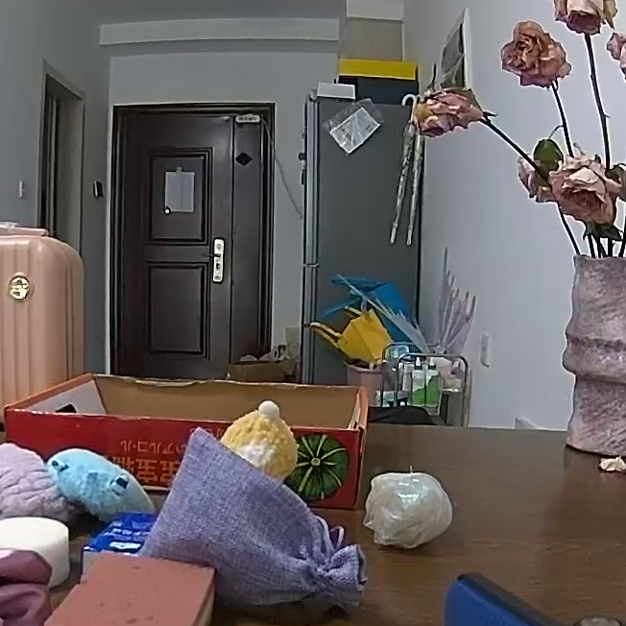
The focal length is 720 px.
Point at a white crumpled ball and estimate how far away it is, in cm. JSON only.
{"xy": [408, 510], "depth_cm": 49.5}
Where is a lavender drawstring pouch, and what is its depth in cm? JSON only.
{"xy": [248, 543], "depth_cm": 39.5}
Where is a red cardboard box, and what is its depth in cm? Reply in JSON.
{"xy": [118, 433], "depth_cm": 62.9}
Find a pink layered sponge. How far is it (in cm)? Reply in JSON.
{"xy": [132, 625], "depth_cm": 33.5}
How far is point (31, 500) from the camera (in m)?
0.509
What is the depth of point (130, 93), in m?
4.830
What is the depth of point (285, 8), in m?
4.169
